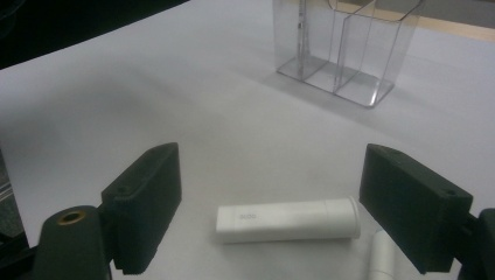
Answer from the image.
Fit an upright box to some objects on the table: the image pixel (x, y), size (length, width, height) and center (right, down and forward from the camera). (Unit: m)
- white cylindrical tube: [330, 218], [0.086, 0.021, 0.026], [0.025, 0.056, 0.165] m

